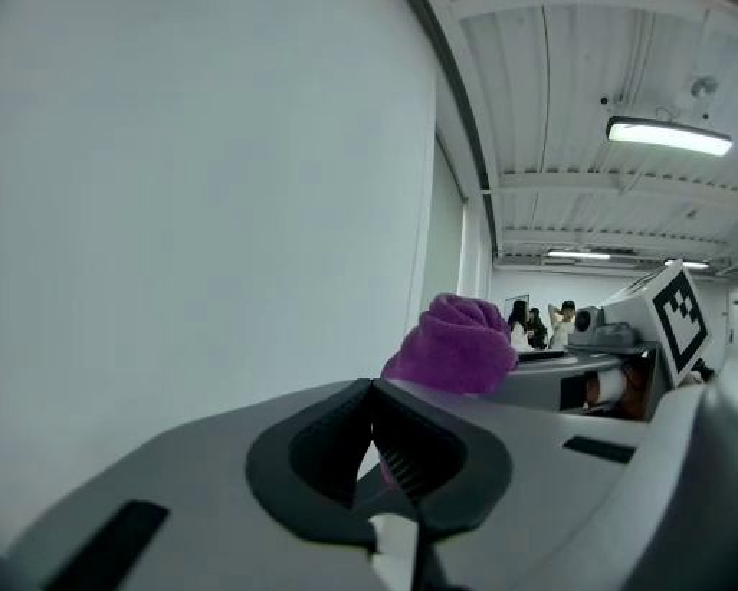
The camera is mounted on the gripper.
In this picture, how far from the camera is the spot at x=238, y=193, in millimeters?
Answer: 222 millimeters.
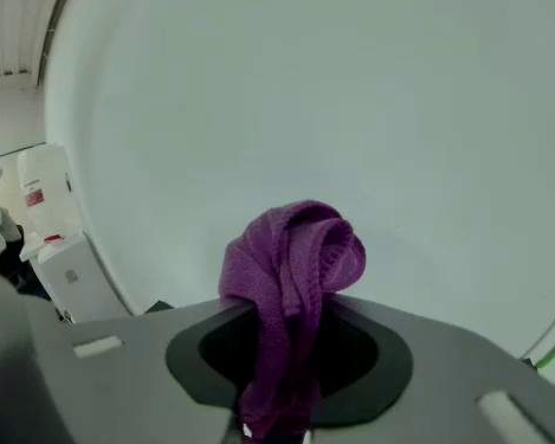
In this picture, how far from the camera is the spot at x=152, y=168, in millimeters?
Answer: 213 millimeters.
